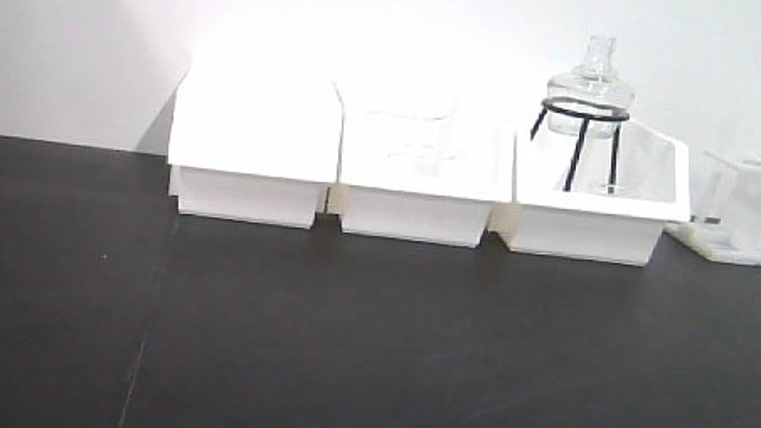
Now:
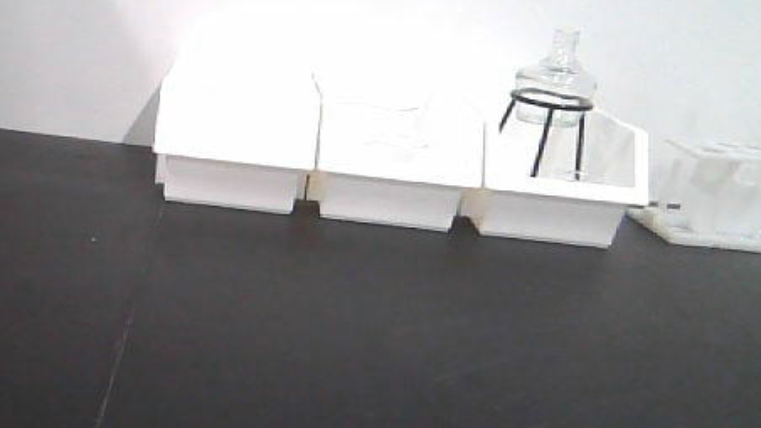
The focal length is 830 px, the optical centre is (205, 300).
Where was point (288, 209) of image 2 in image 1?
[309, 224]
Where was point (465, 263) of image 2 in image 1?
[496, 282]
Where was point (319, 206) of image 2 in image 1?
[341, 220]
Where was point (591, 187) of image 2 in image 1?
[628, 203]
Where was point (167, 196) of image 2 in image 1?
[181, 209]
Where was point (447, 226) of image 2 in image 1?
[475, 242]
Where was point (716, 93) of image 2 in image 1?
[756, 102]
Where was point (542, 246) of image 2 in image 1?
[577, 264]
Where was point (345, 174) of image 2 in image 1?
[369, 187]
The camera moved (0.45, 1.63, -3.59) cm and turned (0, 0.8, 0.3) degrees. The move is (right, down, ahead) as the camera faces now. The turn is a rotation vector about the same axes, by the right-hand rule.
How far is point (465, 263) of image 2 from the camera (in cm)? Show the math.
Same point in image 1: (496, 282)
Lens distortion: small
Without the rotation = (496, 282) rotated by (0, -0.8, -0.3) degrees = (483, 281)
Parallax in x = 483 − 465 = 18 px
Pixels from centre = 483 − 205 = 278 px
Depth = (focal length × move right − pixels from centre × move ahead) / parallax = (830 × 0.45 − 278 × (-3.59)) / 18 = (373.5 − (-998.02)) / 18 = 1371.52 / 18 = 76.2 cm
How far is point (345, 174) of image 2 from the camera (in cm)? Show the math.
Same point in image 1: (369, 187)
Lens distortion: small
Without the rotation = (369, 187) rotated by (0, -0.8, -0.3) degrees = (356, 186)
Parallax in y = 186 − 174 = 12 px
Pixels from centre = 186 − 300 = -114 px
Depth = (focal length × move down − pixels from centre × move ahead) / parallax = (830 × 1.63 − (-114) × (-3.59)) / 12 = (1352.9 − 409.26) / 12 = 943.64 / 12 = 78.6 cm
